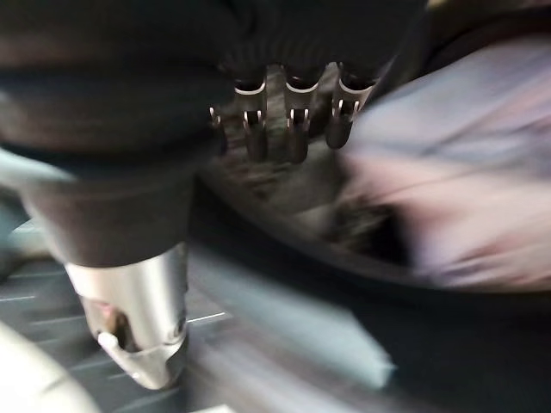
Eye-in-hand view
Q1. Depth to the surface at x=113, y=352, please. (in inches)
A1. Around 3.0 in.

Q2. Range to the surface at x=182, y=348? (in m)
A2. 0.087 m from the camera.

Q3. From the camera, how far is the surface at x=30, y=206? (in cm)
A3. I'd estimate 5.3 cm.

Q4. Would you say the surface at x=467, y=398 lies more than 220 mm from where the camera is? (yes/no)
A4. no

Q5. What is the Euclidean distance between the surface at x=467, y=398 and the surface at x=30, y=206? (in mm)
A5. The distance is about 169 mm.

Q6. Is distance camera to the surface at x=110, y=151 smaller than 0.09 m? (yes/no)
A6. yes

